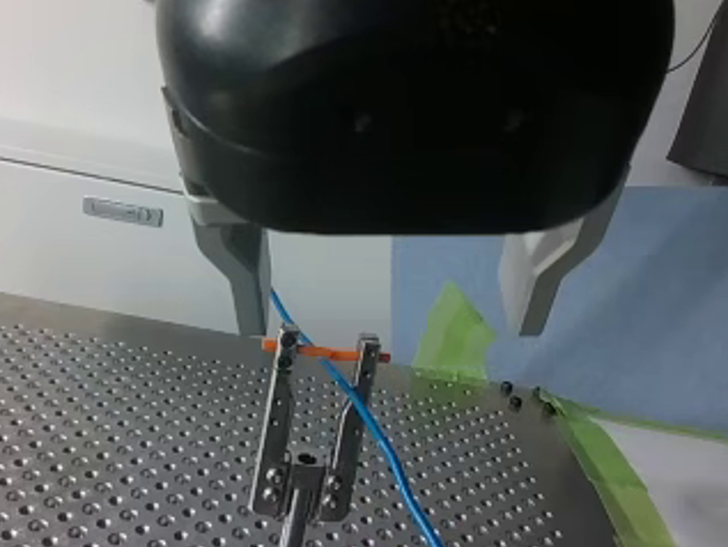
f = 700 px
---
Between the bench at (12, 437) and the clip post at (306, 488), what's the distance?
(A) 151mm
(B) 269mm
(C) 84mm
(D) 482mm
B
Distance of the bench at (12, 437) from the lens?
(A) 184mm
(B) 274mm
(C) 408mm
C
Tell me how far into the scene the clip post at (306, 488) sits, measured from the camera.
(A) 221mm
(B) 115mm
A
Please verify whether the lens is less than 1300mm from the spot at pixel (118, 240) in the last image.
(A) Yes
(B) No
A
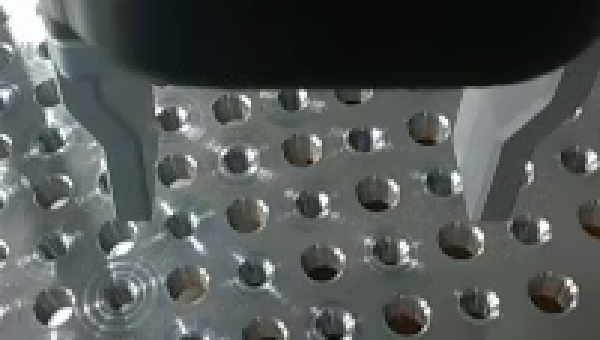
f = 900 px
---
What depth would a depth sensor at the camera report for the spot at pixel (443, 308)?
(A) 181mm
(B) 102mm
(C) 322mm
A
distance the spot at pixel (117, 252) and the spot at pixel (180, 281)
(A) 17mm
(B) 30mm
A
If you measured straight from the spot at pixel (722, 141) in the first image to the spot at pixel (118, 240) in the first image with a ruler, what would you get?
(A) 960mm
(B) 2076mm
A
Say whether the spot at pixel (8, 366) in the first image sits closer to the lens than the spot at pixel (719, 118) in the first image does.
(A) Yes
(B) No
A
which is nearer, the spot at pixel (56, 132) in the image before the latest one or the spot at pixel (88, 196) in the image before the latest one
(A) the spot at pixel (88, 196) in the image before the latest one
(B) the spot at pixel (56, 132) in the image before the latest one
A
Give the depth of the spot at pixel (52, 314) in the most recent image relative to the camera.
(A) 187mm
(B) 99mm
A
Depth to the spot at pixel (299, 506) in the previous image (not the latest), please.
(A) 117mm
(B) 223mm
B
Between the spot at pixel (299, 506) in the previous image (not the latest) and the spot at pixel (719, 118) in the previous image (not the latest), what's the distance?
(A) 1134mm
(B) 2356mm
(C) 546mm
A
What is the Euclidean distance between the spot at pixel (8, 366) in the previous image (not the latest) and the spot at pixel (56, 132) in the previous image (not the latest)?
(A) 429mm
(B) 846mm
B
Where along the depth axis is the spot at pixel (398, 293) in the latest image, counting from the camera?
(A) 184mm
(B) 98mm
A
